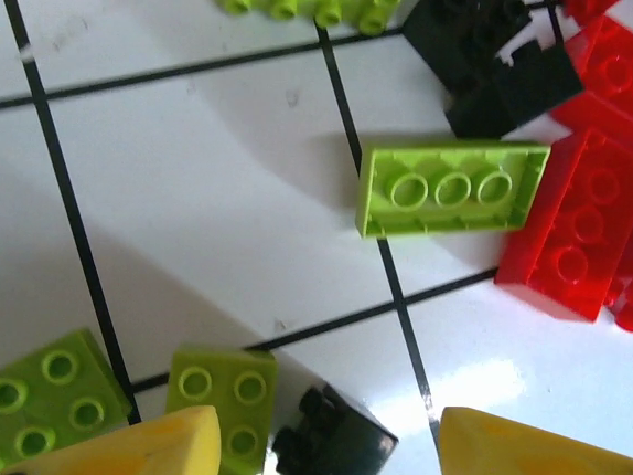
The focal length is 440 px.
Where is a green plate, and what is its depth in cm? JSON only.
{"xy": [451, 189], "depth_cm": 15.5}
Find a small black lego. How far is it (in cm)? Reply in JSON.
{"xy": [341, 457], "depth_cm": 12.5}
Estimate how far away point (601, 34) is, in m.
0.161
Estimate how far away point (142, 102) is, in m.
0.147
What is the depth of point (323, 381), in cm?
15.6
